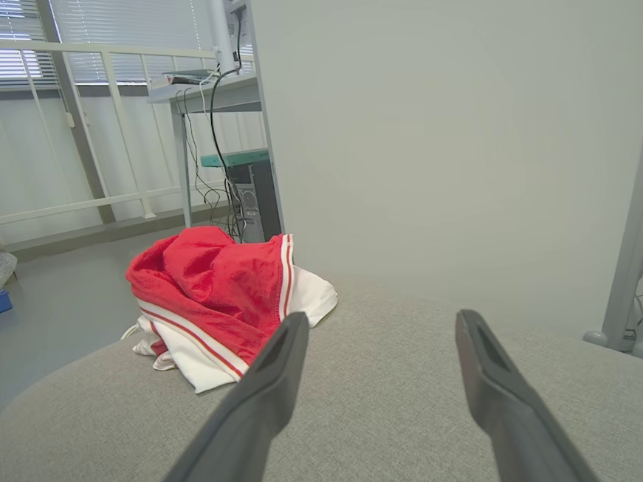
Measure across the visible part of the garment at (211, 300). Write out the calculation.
Real span ~ 22.1 cm
Endpoints: (136, 354), (293, 244)
Apparent span = sqrt((293 - 136)**2 + (354 - 244)**2) = 192 px
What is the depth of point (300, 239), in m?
1.17
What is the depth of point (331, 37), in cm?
84.0
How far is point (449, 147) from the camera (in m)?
0.72
